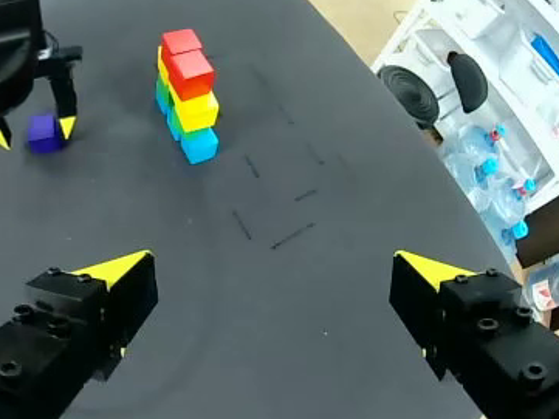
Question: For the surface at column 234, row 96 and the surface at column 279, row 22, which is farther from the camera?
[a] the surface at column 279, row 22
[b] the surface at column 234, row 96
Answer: [a]

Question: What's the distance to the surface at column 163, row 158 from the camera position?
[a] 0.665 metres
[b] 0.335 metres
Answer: [b]

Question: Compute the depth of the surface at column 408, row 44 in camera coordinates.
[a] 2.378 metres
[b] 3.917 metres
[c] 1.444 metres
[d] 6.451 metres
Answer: [c]

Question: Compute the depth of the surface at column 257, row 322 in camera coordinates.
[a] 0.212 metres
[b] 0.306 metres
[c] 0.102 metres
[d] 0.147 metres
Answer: [b]

